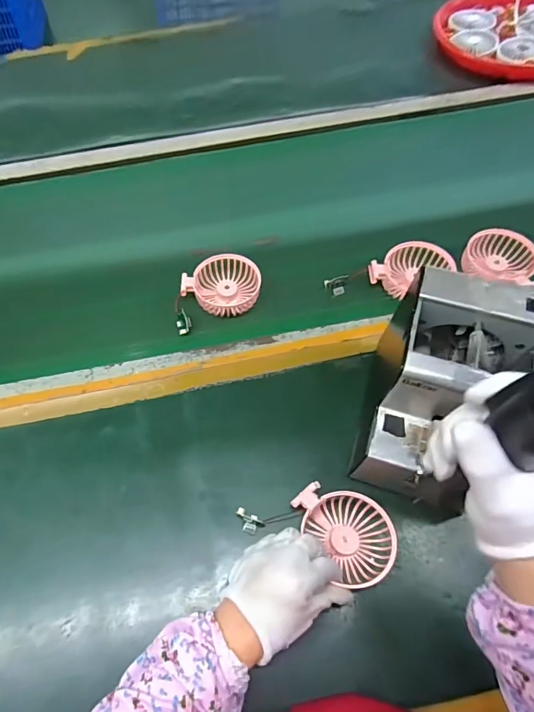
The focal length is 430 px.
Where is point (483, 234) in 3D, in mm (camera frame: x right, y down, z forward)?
(280, -152, 632)

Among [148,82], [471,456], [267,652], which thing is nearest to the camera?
[471,456]

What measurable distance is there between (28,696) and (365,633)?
1.046 ft

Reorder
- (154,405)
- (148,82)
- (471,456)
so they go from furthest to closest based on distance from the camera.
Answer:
(148,82)
(154,405)
(471,456)

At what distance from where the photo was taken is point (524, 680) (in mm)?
298

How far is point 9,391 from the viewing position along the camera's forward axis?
0.512 metres

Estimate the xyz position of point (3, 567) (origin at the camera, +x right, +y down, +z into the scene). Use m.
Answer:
(-0.277, 0.222, 0.398)

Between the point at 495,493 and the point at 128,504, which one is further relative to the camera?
the point at 128,504

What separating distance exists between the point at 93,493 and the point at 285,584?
237mm

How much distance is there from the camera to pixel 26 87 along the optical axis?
2.834ft

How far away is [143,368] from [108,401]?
0.060m

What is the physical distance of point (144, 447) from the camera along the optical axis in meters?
0.476

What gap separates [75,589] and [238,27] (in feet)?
3.621

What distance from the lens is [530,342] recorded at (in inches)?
16.50

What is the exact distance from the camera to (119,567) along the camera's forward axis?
40.8 centimetres

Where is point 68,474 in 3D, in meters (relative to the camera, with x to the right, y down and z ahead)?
(-0.228, 0.138, 0.456)

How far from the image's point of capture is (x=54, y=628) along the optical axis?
37.2cm

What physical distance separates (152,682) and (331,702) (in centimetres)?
14.6

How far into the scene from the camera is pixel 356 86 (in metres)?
0.913

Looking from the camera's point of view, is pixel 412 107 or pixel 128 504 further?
pixel 412 107

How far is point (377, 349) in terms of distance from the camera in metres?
0.547

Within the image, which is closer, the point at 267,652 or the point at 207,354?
the point at 267,652

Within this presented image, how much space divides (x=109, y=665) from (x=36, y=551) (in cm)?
13.8
